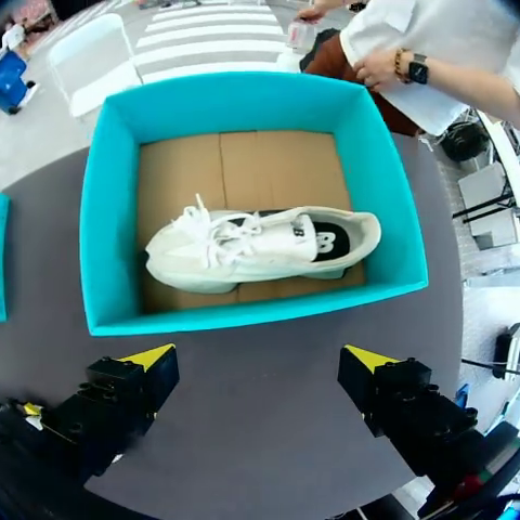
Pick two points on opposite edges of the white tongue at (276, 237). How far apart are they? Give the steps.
Real span ≈ 6.7 cm
Edge pixels: (251, 237), (315, 237)
Span in pixels = 315 - 251 = 64 px
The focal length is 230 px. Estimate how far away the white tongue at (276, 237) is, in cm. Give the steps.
Depth = focal length * real span / span in pixels = 230 * 6.7 / 64 = 24.1 cm
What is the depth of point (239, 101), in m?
0.27
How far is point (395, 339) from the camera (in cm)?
35.2
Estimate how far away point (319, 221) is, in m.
0.28
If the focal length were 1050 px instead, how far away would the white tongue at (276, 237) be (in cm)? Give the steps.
Depth = focal length * real span / span in pixels = 1050 * 6.7 / 64 = 109.9 cm
